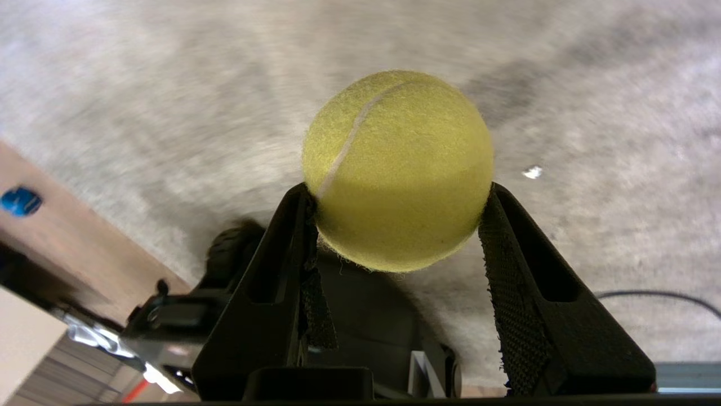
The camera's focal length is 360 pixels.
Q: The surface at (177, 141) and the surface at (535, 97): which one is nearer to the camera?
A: surface at (535, 97)
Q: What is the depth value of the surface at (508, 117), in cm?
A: 41.7
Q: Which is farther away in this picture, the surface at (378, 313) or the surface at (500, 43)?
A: surface at (378, 313)
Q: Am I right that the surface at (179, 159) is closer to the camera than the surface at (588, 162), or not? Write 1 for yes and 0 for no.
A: 0
